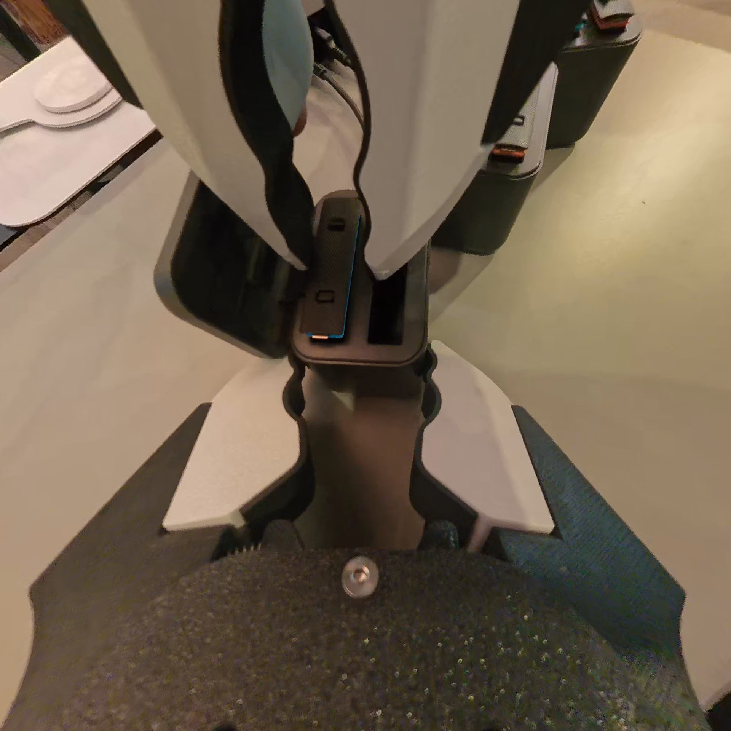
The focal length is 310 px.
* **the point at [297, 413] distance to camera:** 10.3 cm
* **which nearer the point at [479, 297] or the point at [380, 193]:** The point at [380, 193]
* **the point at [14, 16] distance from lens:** 153.2 cm
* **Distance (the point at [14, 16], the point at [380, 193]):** 285.2 cm
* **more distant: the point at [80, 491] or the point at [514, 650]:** The point at [80, 491]
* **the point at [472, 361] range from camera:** 14.9 cm
